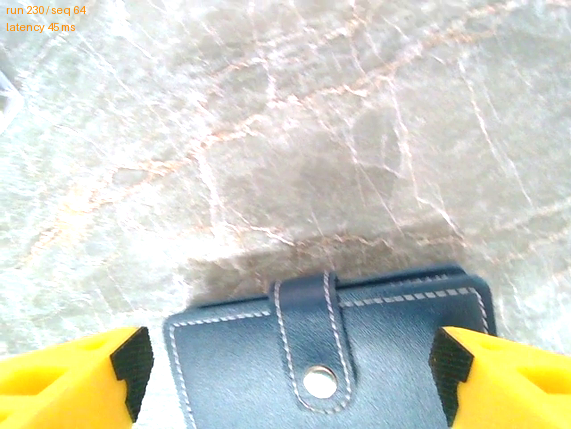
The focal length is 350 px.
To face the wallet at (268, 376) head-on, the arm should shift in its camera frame down.
